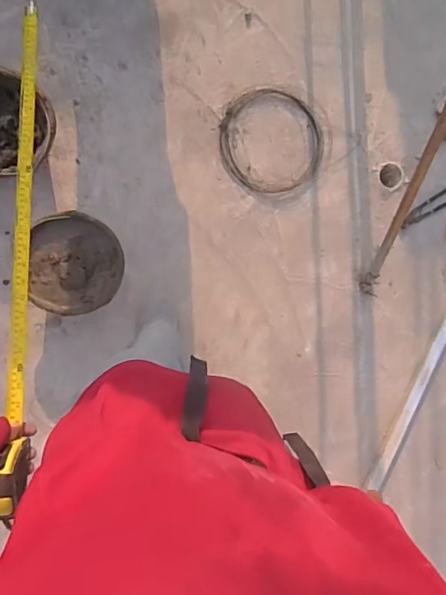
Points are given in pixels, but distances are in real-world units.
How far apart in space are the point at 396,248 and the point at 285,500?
48.13 inches

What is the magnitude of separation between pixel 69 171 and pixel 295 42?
74.5 cm

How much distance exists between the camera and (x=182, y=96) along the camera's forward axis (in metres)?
1.36

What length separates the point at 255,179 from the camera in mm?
1385

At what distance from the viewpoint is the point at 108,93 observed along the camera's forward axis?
4.362 feet

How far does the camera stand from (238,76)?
138.0 centimetres

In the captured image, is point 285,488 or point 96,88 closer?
point 285,488

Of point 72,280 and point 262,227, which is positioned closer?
point 72,280

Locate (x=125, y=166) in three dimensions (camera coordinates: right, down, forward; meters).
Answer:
(-0.266, -0.357, 1.345)

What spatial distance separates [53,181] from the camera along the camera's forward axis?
131.6 cm

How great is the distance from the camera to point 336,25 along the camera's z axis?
56.19 inches

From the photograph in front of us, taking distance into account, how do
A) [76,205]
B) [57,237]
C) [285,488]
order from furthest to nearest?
[76,205]
[57,237]
[285,488]

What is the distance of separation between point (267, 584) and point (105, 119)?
1.31m

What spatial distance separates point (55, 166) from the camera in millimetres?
1316

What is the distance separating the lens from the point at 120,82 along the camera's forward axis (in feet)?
4.37

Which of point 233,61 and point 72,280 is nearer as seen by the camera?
point 72,280

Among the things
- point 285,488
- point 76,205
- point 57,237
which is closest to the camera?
point 285,488

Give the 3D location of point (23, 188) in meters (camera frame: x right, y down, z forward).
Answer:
(-0.302, -0.166, 0.747)

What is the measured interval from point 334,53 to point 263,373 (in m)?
0.95

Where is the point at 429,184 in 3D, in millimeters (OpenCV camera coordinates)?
(605, -332, 1436)

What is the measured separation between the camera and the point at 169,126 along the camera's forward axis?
1.36 meters

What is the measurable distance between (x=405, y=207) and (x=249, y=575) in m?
1.10

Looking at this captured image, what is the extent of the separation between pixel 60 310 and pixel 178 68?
29.23 inches
